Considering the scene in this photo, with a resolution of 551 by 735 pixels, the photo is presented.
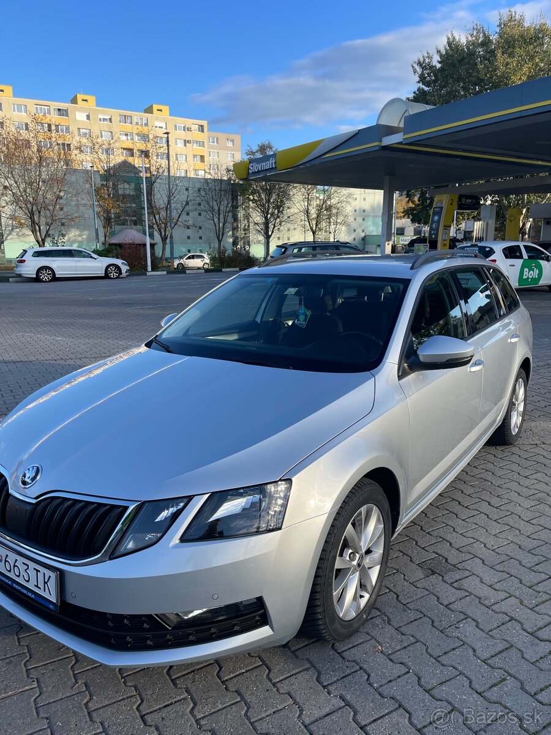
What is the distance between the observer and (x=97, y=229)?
53.3 m

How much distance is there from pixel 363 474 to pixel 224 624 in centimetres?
83

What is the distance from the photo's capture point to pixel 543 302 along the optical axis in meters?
16.6

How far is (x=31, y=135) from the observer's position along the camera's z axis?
42.5 m

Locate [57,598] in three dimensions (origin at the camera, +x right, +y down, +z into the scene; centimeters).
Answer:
(-82, 87, 214)

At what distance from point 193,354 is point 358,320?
3.27 ft

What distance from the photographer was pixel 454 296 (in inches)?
150

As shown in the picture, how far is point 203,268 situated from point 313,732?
41740mm

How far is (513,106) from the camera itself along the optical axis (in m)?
13.2

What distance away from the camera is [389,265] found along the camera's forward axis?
3.66 m

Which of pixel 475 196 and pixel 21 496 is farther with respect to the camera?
pixel 475 196

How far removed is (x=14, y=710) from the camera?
2252 mm

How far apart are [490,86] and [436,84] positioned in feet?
16.0

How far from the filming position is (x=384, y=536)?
277cm

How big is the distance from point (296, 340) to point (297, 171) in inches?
844

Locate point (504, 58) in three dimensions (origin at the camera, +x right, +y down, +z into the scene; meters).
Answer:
(12.46, -16.79, 31.00)

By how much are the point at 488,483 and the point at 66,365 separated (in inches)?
244

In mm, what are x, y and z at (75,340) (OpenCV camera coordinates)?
(-3726, -508, 10633)

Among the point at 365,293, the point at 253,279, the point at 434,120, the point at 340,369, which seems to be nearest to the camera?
the point at 340,369

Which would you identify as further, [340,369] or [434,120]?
[434,120]

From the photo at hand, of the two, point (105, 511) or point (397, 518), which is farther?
point (397, 518)

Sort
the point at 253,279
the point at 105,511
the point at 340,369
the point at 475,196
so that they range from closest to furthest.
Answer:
the point at 105,511 → the point at 340,369 → the point at 253,279 → the point at 475,196

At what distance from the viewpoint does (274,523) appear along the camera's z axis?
2.12m
